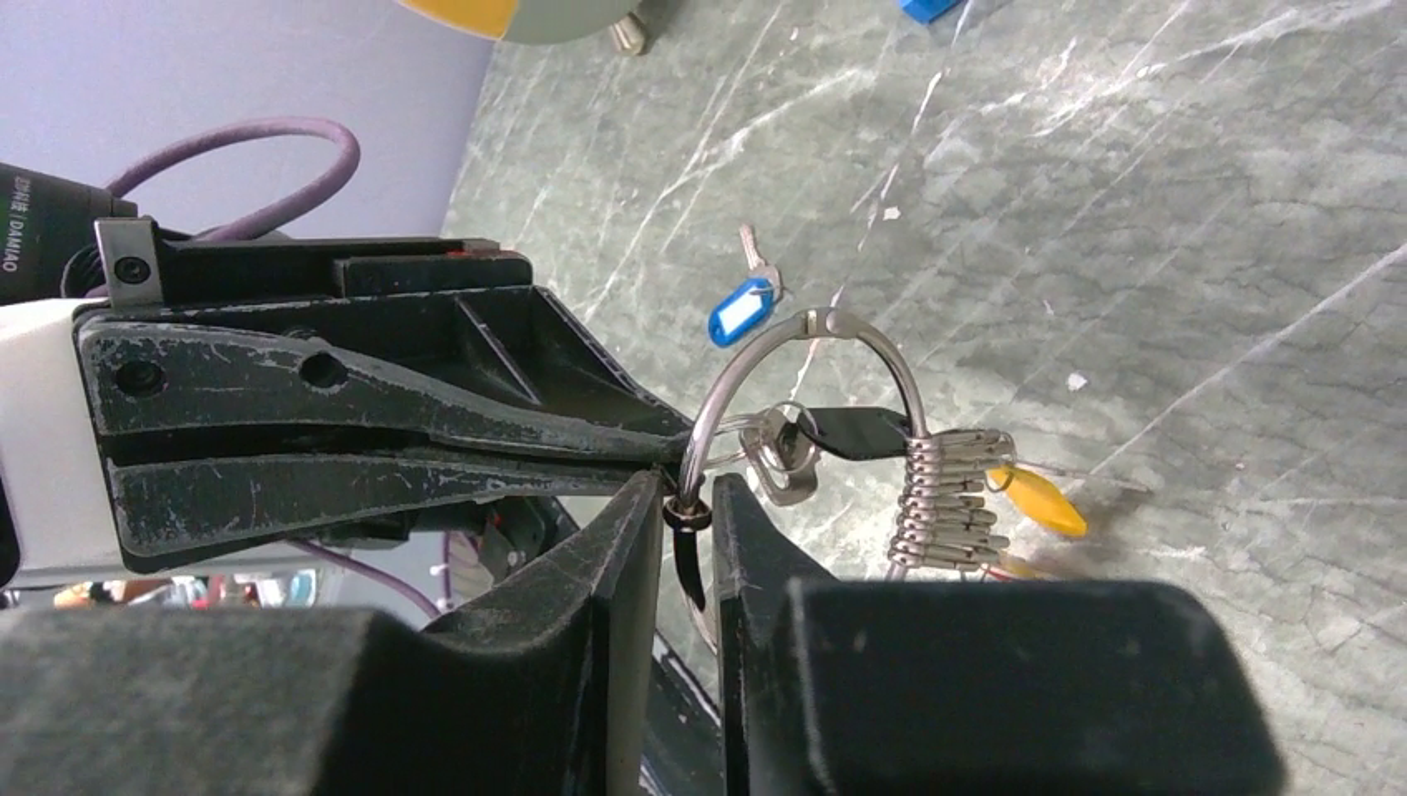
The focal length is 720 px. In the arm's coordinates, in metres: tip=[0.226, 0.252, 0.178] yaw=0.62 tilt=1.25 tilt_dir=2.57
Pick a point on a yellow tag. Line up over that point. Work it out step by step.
Yellow tag: pixel (1037, 498)
Spot straight below the gripper: (688, 484)
Gap right in the picture ~ 0.006 m
Gap up in the picture ~ 0.003 m
Picture right, in the arm's axes = (cos(yaw), sin(yaw)) = (cos(0.62), sin(0.62)) = (0.814, 0.581)
Picture up, in the arm's axes = (-sin(yaw), cos(yaw)) = (-0.581, 0.814)
Move = gap right * picture right + gap up * picture up = 0.006 * (0.814, 0.581) + 0.003 * (-0.581, 0.814) = (0.003, 0.006) m
New position = tip + move = (0.226, 0.252) + (0.003, 0.006) = (0.229, 0.258) m
Distance to move = sqrt(0.003**2 + 0.006**2) = 0.007 m
Already lined up (within 0.02 m)? 0.007 < 0.02, so yes
